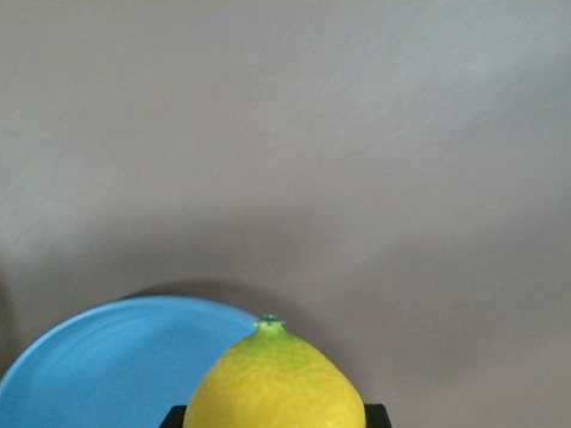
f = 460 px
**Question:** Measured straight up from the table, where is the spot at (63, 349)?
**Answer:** Its height is 1.6 cm.

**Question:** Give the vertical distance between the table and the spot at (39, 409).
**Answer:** It's 1.5 cm up.

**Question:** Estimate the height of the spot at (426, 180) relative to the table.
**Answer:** Its height is 0.0 cm.

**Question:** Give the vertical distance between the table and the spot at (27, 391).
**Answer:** Its height is 1.8 cm.

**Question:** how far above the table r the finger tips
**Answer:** The tips are 10.1 cm up.

